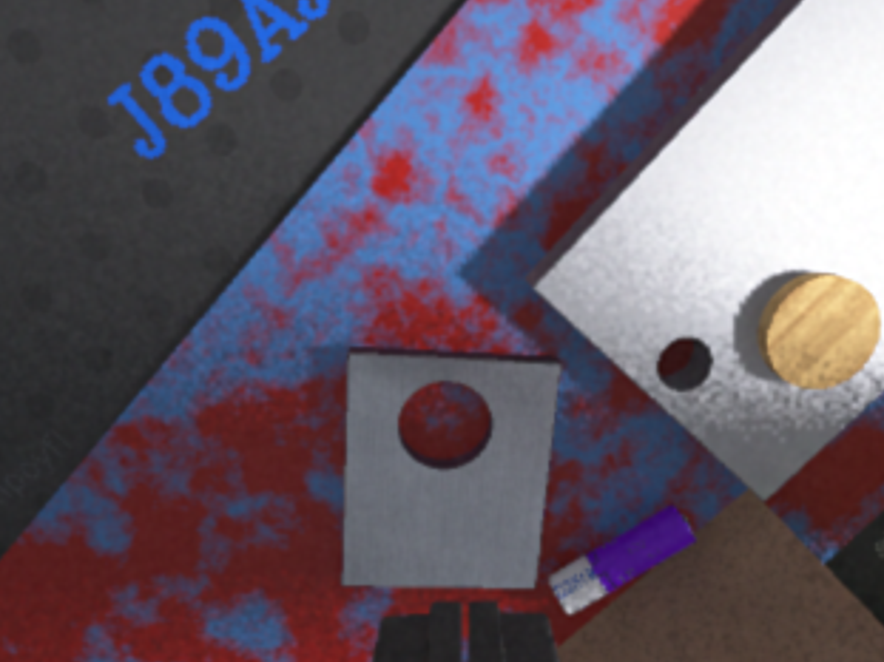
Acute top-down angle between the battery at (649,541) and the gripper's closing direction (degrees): 32
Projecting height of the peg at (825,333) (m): 0.006
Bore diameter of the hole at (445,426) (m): 0.030
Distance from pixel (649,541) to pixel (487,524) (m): 0.055
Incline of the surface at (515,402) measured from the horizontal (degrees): 0
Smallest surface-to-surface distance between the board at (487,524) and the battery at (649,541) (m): 0.005
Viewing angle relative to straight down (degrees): 15
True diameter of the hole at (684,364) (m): 0.018
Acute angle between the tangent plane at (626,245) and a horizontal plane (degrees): 0
